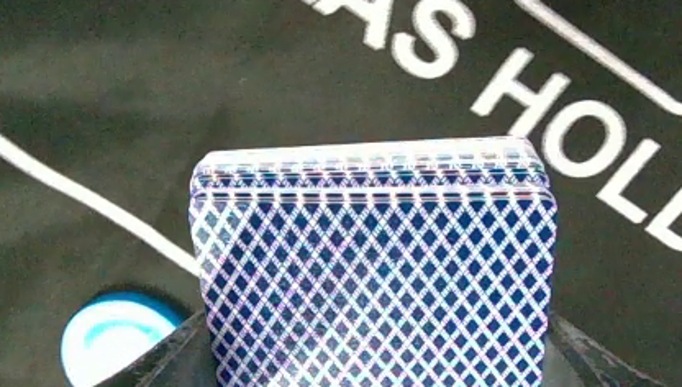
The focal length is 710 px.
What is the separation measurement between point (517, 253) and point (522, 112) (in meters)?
0.091

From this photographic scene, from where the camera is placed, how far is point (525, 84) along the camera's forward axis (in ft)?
0.649

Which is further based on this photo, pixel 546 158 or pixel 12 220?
pixel 12 220

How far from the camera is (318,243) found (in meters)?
0.121

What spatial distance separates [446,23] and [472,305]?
9.8cm

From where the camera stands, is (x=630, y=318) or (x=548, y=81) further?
(x=630, y=318)

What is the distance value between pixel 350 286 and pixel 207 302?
27mm

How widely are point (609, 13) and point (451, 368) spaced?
0.112m

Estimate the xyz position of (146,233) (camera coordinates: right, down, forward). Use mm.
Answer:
(-63, 14, 236)

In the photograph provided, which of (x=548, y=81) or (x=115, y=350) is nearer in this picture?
(x=548, y=81)

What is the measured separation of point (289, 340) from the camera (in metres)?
0.130

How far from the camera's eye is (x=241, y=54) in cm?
20.9

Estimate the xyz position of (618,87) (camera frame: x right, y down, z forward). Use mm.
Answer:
(77, -29, 194)

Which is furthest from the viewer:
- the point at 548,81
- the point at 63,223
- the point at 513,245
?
the point at 63,223

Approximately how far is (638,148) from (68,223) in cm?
18.2

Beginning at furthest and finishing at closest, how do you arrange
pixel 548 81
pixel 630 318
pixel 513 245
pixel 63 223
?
pixel 63 223 → pixel 630 318 → pixel 548 81 → pixel 513 245

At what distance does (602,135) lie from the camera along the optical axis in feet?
0.653

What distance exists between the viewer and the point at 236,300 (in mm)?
128

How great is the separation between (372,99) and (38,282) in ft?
0.444

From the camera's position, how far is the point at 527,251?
0.388 ft

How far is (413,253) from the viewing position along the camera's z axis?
4.72 inches

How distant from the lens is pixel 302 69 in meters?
0.207

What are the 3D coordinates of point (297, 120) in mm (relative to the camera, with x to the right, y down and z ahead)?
(-13, -21, 213)
